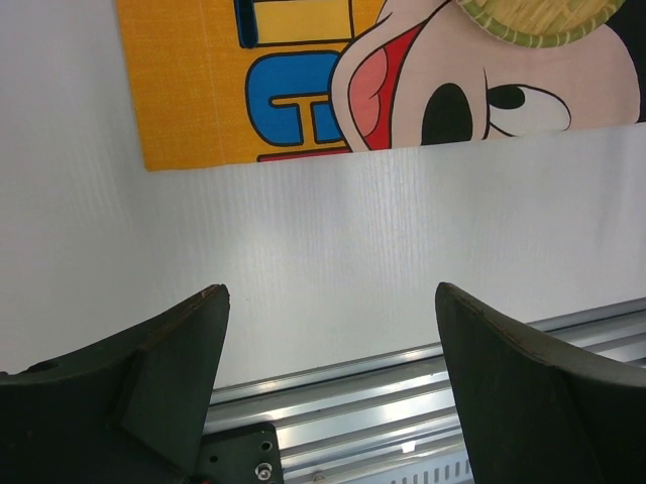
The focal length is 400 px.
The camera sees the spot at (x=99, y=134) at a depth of 23.6 centimetres.
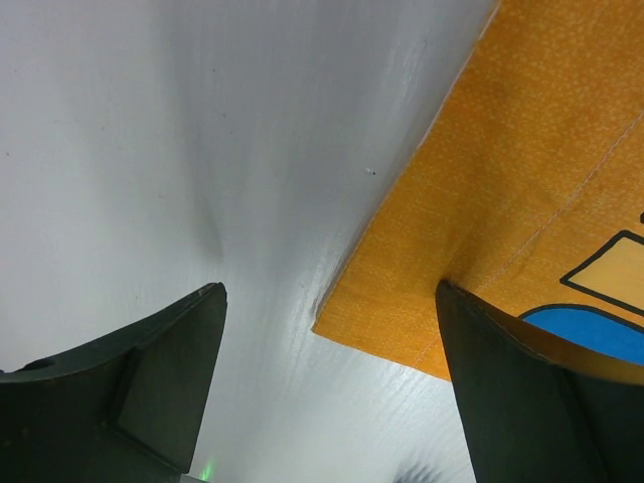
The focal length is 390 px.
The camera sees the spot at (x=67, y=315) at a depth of 20.1 centimetres.
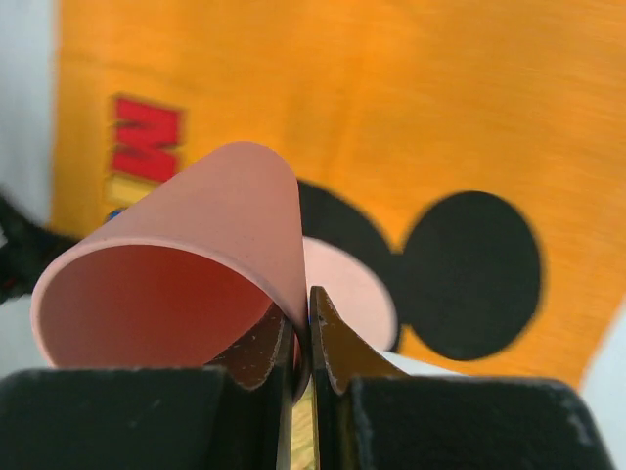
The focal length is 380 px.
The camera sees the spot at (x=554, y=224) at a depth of 32.8 centimetres.
